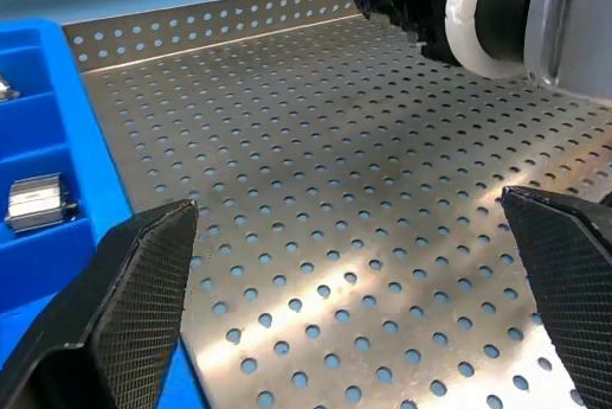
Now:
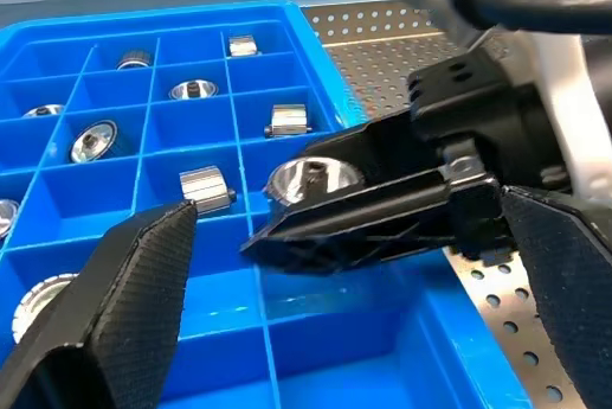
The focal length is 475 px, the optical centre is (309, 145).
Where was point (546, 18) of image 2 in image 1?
moved
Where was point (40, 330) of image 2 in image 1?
on the gripper
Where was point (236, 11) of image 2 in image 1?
out of view
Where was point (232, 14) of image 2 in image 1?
out of view
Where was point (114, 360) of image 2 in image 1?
on the gripper
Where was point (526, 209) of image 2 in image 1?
on the gripper
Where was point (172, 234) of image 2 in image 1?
on the gripper
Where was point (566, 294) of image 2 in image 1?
on the gripper
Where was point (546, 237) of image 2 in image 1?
on the gripper
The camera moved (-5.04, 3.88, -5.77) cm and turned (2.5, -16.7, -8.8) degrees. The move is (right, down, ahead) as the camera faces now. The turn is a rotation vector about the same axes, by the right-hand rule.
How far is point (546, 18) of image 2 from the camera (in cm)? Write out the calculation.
Same point in image 1: it moved, so can't triangulate
Depth by eye: about 9.3 cm
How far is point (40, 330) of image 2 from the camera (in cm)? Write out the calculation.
Same point in image 1: it moves with the camera, so can't triangulate
Depth by eye: about 6.3 cm
